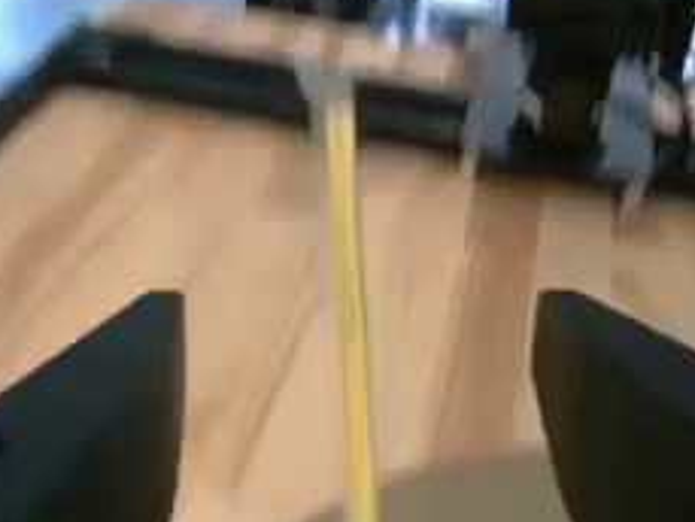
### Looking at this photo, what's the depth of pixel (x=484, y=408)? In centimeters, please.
49.3 cm

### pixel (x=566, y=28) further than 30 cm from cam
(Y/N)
Y

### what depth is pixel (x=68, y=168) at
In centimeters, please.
63.4 cm

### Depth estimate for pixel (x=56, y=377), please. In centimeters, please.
8.1 cm

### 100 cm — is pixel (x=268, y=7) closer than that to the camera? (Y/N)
N

